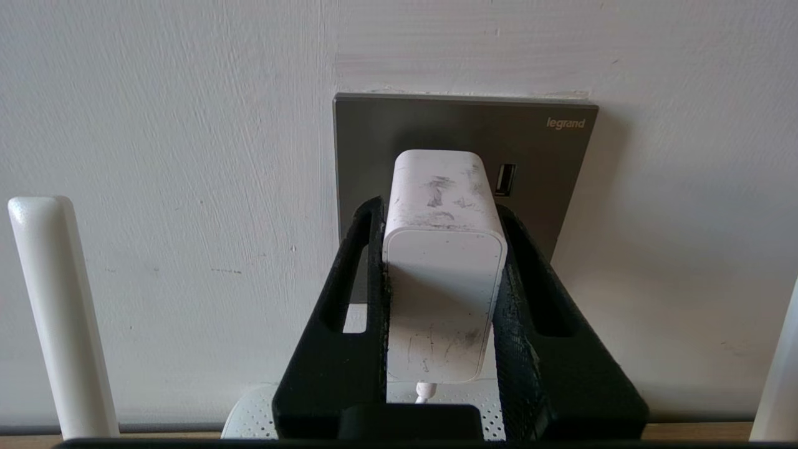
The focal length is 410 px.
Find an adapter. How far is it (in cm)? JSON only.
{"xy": [444, 262], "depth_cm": 10.1}
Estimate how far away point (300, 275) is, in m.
0.18
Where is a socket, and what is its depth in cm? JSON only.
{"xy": [537, 155], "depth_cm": 14.3}
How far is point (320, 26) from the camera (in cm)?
12.7
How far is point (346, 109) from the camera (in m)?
0.13
